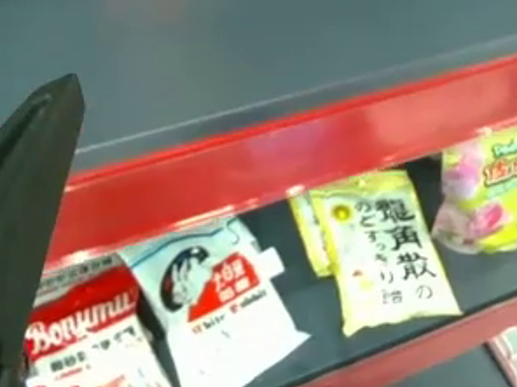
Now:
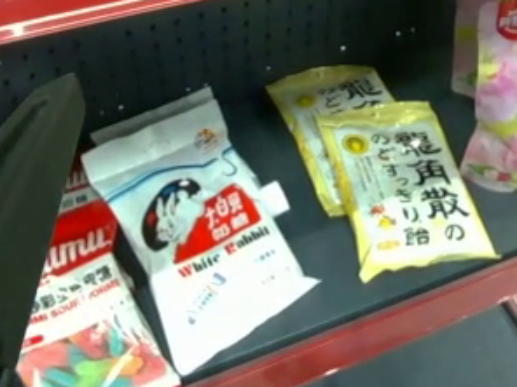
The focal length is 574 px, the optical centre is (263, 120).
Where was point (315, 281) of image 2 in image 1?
[306, 335]
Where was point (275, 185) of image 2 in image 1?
[272, 250]
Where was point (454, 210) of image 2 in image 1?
[424, 271]
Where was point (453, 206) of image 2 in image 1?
[423, 268]
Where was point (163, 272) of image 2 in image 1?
[178, 329]
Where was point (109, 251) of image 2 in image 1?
[133, 313]
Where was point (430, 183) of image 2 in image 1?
[404, 248]
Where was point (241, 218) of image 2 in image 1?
[243, 282]
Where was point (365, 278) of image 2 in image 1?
[348, 332]
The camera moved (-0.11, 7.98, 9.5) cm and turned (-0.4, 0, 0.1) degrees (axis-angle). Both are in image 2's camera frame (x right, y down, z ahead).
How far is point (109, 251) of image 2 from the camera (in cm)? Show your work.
In image 1: (133, 313)
Lens distortion: small
With the camera's turn undone = (133, 313) rotated by (0.4, 0, -0.1) degrees = (134, 309)
Disparity in y = 309 − 251 = 58 px
Pixels from centre = 309 − 120 = 189 px
Depth = (focal length × move down − pixels from centre × move ahead) / disparity = (574 × 7.98 − 189 × 9.5) / 58 = (4580.52 − 1795.5) / 58 = 2785.02 / 58 = 48.0 cm
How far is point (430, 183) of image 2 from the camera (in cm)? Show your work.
In image 1: (404, 248)
Lens distortion: small
With the camera's turn undone = (404, 248) rotated by (0.4, 0, -0.1) degrees = (404, 244)
Disparity in y = 244 − 183 = 61 px
Pixels from centre = 244 − 120 = 124 px
Depth = (focal length × move down − pixels from centre × move ahead) / disparity = (574 × 7.98 − 124 × 9.5) / 61 = (4580.52 − 1178) / 61 = 3402.52 / 61 = 55.8 cm
